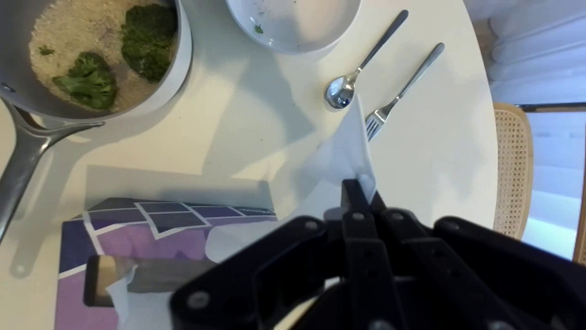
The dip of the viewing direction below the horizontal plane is 79°.
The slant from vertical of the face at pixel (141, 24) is 76°.
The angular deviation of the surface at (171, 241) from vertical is 89°.
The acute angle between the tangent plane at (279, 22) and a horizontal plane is 7°.
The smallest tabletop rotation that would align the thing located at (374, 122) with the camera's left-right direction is 51°.
